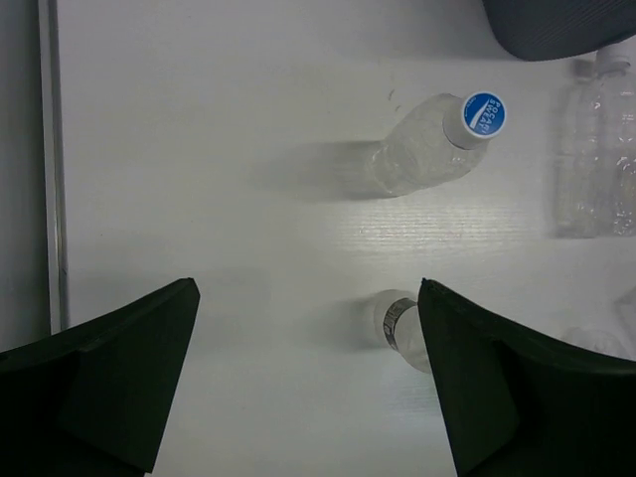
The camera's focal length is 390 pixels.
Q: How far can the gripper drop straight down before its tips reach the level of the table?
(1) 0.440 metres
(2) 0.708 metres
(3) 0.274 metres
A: (3)
